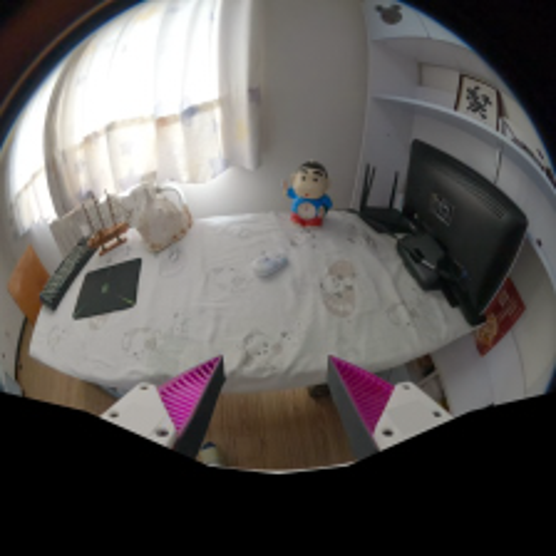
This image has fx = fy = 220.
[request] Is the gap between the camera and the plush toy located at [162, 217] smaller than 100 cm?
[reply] yep
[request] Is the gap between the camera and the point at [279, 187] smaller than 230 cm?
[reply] yep
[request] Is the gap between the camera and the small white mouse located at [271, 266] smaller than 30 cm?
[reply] nope
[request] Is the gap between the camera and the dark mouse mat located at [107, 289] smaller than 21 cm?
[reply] nope
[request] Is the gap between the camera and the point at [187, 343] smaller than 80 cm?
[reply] yep
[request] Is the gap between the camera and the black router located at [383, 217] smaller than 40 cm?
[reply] nope
